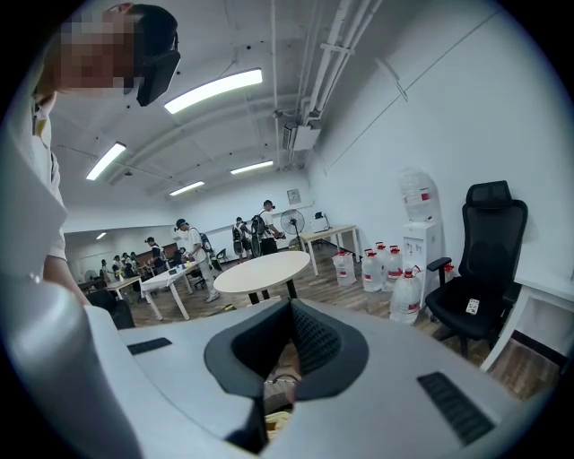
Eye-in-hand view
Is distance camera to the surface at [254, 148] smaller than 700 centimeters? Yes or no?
yes
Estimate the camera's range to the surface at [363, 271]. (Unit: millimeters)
1747
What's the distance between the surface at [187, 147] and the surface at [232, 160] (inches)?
66.1
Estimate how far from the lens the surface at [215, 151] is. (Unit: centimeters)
350.7
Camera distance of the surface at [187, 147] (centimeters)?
286.6
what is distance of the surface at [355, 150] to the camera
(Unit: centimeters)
212.9
